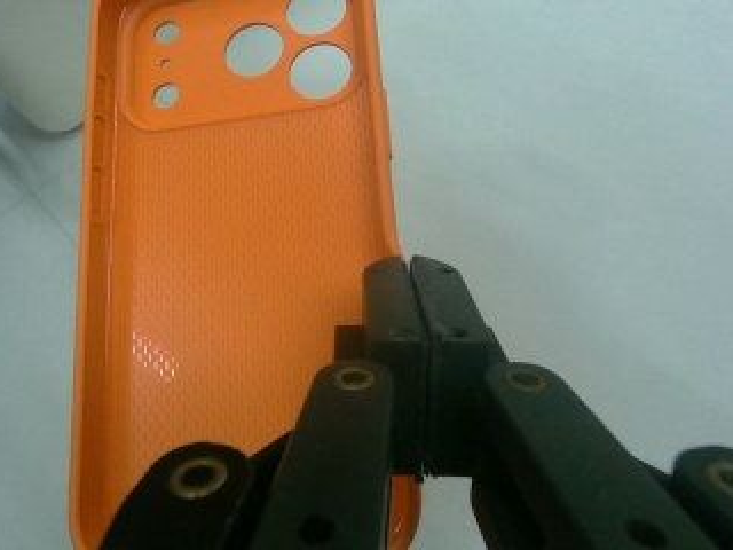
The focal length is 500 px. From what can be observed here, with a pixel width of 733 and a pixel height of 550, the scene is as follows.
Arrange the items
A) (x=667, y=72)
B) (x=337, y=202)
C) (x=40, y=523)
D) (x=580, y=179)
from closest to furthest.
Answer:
(x=337, y=202) → (x=40, y=523) → (x=580, y=179) → (x=667, y=72)

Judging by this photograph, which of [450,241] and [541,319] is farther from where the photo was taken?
[450,241]

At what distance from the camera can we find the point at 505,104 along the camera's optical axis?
276mm

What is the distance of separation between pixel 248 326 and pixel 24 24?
0.773ft

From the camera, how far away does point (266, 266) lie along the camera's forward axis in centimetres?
10.6

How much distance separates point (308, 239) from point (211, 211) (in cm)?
2.4

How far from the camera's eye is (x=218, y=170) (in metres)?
0.115

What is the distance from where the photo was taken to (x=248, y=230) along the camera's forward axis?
10.9cm

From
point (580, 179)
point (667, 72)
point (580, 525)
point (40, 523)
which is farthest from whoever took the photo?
point (667, 72)

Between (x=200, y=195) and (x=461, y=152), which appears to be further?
(x=461, y=152)

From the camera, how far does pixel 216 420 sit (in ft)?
0.322

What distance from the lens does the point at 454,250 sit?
0.236 m

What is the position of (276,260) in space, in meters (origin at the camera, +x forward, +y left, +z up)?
(0.106, 0.019, 0.003)

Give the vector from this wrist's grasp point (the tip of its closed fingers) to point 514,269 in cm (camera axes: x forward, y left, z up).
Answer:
(11.5, -6.0, 0.9)

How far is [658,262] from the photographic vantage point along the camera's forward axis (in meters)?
0.223

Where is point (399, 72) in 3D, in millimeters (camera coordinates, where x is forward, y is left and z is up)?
(296, -20, 121)

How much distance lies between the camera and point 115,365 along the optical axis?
0.333 ft

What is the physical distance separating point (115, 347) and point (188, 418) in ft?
0.072

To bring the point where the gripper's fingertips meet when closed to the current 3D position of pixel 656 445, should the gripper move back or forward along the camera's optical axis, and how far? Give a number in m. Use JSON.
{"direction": "forward", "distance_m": 0.075}

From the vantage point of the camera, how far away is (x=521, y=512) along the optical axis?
0.061 metres

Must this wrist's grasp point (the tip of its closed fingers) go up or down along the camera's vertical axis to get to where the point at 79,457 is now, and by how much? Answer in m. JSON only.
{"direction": "down", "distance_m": 0.028}

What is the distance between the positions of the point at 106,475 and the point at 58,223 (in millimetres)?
216

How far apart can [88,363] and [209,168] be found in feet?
0.163

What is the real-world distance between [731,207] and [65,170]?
0.349 m

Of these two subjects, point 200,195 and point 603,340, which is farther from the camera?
point 603,340

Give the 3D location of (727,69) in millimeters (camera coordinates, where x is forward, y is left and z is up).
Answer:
(273, -198, 113)

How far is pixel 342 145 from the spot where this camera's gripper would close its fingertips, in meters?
0.038
